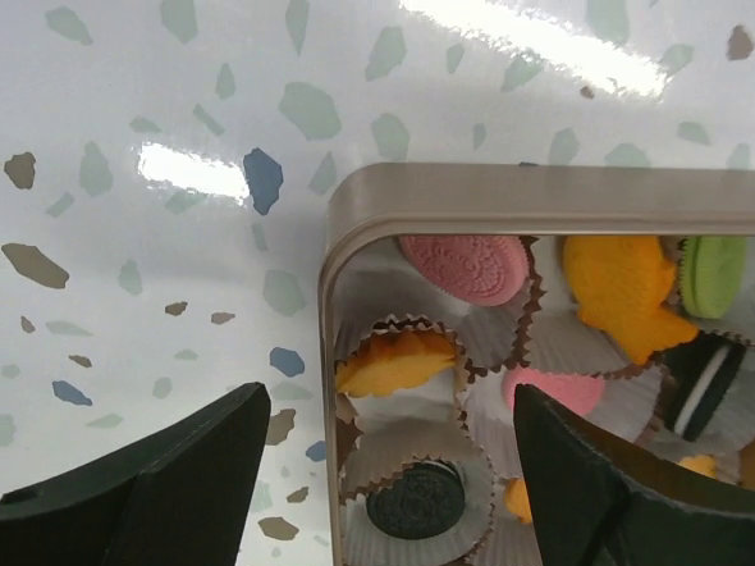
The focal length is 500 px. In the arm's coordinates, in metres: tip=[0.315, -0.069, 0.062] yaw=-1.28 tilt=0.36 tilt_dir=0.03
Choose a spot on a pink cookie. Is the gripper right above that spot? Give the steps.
Pink cookie: pixel (480, 269)
Spot straight below the gripper: (384, 350)
Error right in the picture ≈ 0.030 m
Error up in the picture ≈ 0.028 m
Picture right, in the arm's axes = (cos(yaw), sin(yaw)) = (cos(-1.28), sin(-1.28)) = (0.287, -0.958)
Picture up, in the arm's axes = (-sin(yaw), cos(yaw)) = (0.958, 0.287)
Move = error right × picture right + error up × picture up = 0.030 × (0.287, -0.958) + 0.028 × (0.958, 0.287) = (0.035, -0.021) m
New position = tip + move = (0.315, -0.069) + (0.035, -0.021) = (0.350, -0.090) m
Distance to move = √(0.035² + (-0.021)²) = 0.041 m
Lined up (within 0.02 m)? 0.041 ≥ 0.02, so no
